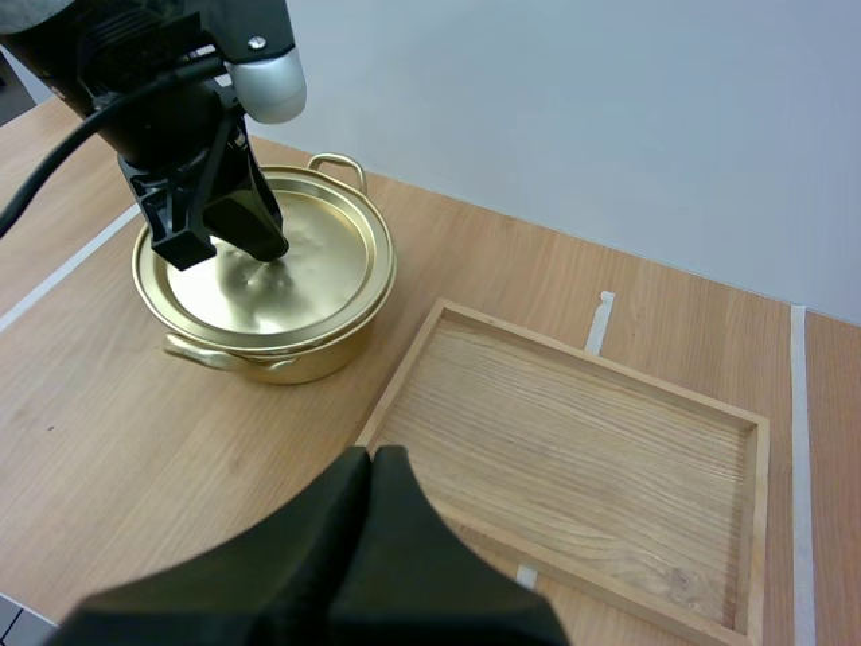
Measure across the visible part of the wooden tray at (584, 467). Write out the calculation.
Real size ≈ 25.9 cm
Edges: (392, 380), (764, 546)
Size in pixels = √((764 - 392)² + (546 - 380)²) = 407 px
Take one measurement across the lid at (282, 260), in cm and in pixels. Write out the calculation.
Real size ≈ 17.1 cm
Edges: (157, 315), (381, 217)
Size in pixels = √((381 - 157)² + (315 - 217)²) = 244 px
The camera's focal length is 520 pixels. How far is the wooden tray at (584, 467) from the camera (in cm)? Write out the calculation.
Distance from the camera = focal length · real size / size in pixels = 520 · 25.9 / 407 = 33.1 cm
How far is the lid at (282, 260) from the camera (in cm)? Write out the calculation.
Distance from the camera = focal length · real size / size in pixels = 520 · 17.1 / 244 = 36.4 cm
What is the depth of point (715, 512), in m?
0.344
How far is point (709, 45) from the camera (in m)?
0.343
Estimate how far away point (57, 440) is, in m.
0.358
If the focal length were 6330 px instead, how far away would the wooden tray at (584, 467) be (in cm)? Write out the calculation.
Distance from the camera = focal length · real size / size in pixels = 6330 · 25.9 / 407 = 402.8 cm
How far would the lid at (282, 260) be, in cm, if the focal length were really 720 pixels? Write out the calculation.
Distance from the camera = focal length · real size / size in pixels = 720 · 17.1 / 244 = 50.5 cm
